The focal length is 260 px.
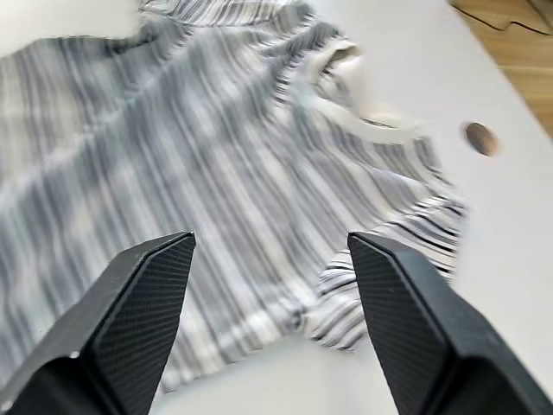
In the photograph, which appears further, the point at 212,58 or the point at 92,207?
the point at 212,58

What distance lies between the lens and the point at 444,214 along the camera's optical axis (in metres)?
0.231

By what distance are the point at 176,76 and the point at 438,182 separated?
0.253 meters

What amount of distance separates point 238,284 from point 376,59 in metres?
0.294

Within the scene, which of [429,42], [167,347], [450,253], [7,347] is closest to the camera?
[167,347]

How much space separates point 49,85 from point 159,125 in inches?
3.70

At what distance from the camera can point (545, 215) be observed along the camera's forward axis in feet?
0.859

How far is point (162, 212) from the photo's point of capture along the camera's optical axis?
0.186 metres

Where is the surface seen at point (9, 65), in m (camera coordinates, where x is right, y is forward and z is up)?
(-0.214, 0.204, 0.128)

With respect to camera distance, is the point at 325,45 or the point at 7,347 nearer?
the point at 7,347

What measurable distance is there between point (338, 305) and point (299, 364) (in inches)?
1.84

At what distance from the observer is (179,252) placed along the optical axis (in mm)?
91

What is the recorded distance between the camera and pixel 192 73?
0.237 m

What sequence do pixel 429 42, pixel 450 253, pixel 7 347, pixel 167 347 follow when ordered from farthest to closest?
pixel 429 42 > pixel 450 253 > pixel 7 347 > pixel 167 347

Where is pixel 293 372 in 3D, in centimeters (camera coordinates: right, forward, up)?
(1.2, 16.5, -9.4)

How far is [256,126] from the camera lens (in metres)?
0.226

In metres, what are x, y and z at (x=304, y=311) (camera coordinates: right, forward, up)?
(0.021, 0.179, -0.060)

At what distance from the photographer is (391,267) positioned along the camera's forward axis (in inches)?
2.73

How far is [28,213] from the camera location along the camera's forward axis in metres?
0.168

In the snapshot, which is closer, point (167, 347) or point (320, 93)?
point (167, 347)

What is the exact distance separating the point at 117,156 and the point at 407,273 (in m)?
0.205

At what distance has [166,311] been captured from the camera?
3.13 inches

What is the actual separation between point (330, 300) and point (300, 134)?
0.142m
